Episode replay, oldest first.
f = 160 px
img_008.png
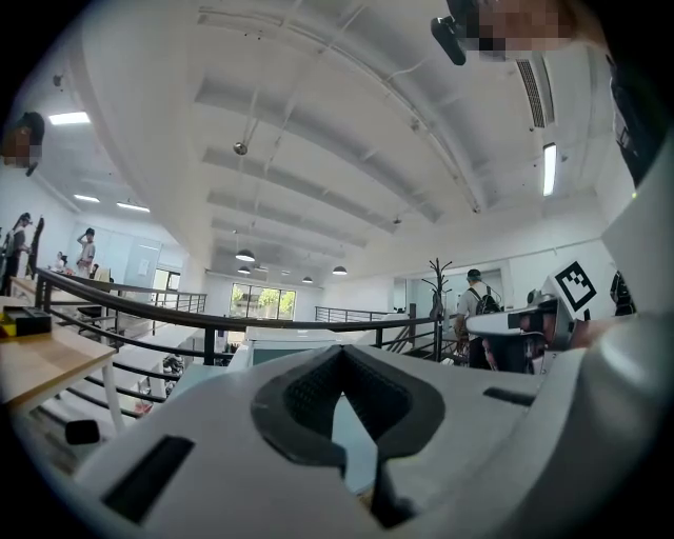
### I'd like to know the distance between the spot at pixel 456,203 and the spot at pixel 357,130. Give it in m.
about 2.97 m

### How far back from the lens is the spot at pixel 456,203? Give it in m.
about 3.29 m

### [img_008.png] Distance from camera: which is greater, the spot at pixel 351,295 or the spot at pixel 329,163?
the spot at pixel 351,295

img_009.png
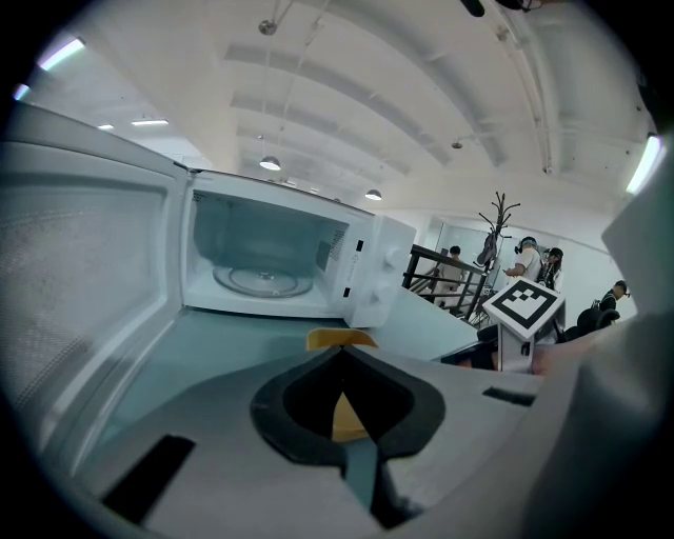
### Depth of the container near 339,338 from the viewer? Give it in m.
about 0.26 m

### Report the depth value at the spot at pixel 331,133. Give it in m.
about 3.29 m

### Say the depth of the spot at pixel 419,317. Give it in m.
about 0.51 m

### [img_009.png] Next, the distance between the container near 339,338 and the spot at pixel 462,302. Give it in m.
about 2.65 m

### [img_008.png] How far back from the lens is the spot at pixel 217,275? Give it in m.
about 4.89 m

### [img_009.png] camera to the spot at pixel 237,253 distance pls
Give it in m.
about 0.45 m

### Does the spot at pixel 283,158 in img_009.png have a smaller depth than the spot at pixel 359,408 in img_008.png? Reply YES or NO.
NO

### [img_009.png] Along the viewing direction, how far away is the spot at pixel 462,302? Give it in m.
about 2.07 m

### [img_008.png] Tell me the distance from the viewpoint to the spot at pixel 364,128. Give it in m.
about 1.95 m

